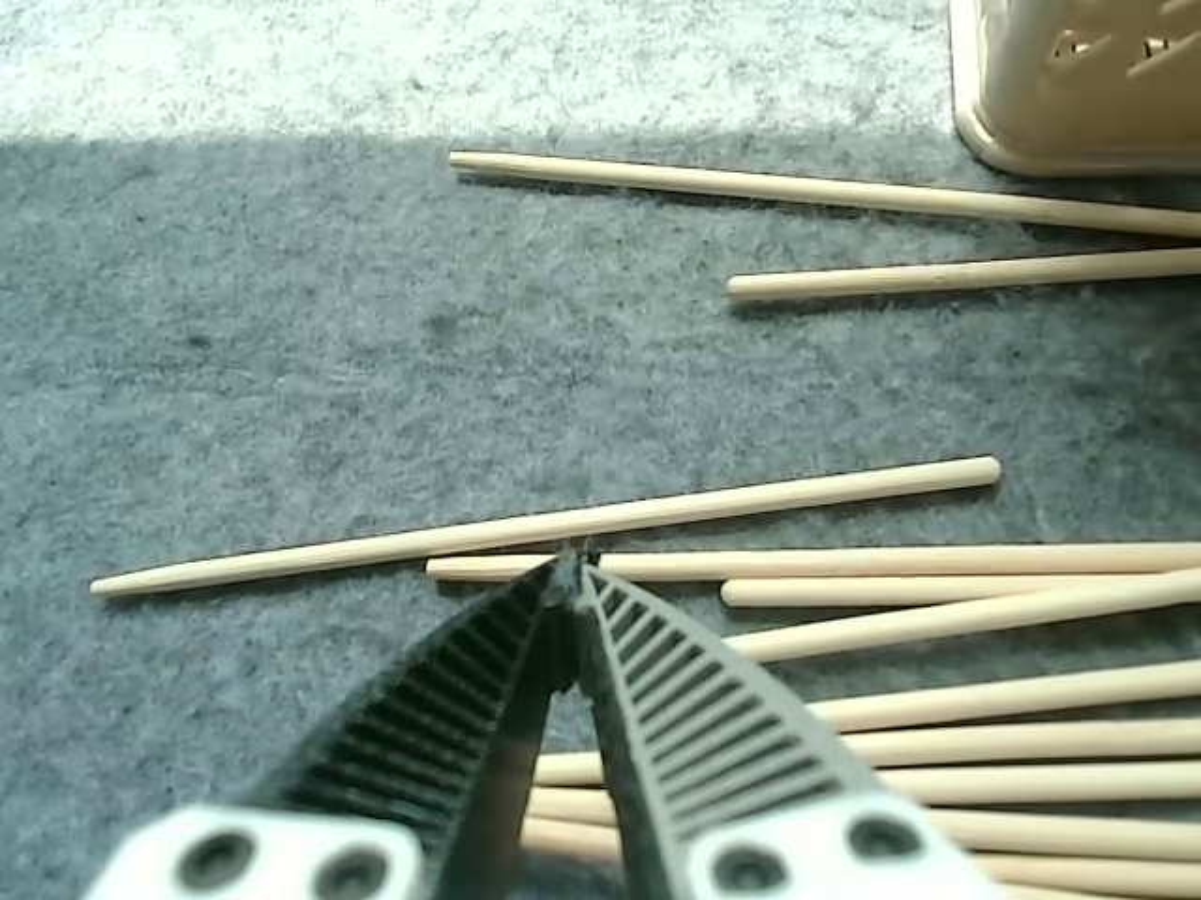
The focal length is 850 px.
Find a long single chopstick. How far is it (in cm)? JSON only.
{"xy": [547, 525], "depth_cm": 17.5}
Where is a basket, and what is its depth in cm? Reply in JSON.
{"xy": [1087, 85], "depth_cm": 17.6}
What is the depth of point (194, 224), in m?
0.229
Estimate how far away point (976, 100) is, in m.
0.201
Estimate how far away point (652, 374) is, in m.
0.191
